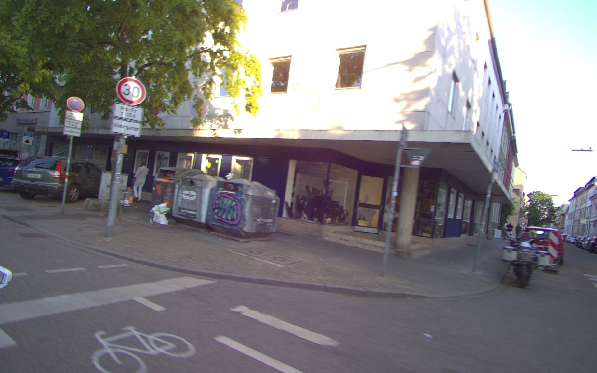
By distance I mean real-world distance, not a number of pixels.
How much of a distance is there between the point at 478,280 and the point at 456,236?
25.4ft

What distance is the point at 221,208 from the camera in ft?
27.9

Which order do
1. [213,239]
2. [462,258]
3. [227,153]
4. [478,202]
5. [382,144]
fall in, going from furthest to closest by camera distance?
[478,202], [227,153], [462,258], [382,144], [213,239]

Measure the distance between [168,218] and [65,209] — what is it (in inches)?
154

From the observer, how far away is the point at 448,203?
13.3m

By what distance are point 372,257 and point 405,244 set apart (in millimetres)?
1270

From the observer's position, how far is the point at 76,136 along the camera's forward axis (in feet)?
30.6

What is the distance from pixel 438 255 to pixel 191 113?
41.1ft

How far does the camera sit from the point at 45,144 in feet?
75.5

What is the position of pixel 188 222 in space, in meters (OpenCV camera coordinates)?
(-3.36, 0.81, 9.30)

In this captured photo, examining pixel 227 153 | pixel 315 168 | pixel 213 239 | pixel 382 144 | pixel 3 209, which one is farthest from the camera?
pixel 315 168

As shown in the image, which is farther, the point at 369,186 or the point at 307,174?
the point at 307,174

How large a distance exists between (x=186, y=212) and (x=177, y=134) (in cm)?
504

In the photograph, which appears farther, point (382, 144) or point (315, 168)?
point (315, 168)

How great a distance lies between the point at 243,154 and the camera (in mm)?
13038

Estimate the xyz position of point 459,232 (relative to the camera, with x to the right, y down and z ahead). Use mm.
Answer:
(8328, 1893, 16006)

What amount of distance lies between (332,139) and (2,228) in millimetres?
8393

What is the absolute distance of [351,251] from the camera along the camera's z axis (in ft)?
30.7

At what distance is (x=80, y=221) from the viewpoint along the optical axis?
8803 millimetres

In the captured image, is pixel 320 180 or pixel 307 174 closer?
pixel 320 180

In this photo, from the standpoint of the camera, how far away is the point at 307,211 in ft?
40.5

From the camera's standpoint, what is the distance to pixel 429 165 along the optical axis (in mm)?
11389

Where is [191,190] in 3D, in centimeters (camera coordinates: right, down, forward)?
(-328, -13, 924)
